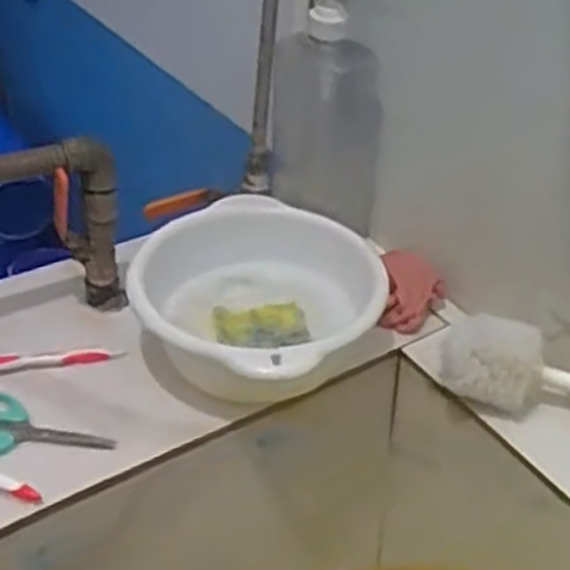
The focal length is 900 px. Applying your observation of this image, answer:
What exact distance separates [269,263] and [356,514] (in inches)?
9.60

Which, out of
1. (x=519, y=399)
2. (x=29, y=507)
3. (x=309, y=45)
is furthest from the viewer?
(x=309, y=45)

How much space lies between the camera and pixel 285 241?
2.682 ft

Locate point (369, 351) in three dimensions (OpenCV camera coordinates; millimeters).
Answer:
(74, 57, 774)

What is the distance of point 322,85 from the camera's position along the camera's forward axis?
799 millimetres

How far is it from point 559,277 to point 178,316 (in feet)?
1.035

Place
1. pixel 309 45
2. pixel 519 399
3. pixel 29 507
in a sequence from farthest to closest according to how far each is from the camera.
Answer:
pixel 309 45, pixel 519 399, pixel 29 507

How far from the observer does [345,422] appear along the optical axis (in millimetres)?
794

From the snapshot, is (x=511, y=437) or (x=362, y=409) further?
(x=362, y=409)

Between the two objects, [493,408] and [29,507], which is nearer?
[29,507]

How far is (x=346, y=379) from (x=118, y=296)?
0.216 m

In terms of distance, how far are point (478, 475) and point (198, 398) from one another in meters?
0.304

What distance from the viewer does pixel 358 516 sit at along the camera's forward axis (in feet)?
2.726

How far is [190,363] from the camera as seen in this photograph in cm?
68.3

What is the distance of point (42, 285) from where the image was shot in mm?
837

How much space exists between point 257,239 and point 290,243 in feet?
0.101

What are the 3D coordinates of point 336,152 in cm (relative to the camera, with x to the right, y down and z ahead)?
(5.1, -13.0, 87.9)

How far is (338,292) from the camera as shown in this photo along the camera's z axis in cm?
84.0

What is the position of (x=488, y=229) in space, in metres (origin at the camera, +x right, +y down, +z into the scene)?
(0.176, -0.048, 0.763)

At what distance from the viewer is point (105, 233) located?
760mm

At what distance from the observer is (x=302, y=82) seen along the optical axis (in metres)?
0.810

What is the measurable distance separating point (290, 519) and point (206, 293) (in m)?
0.209

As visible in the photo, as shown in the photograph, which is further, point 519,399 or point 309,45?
point 309,45
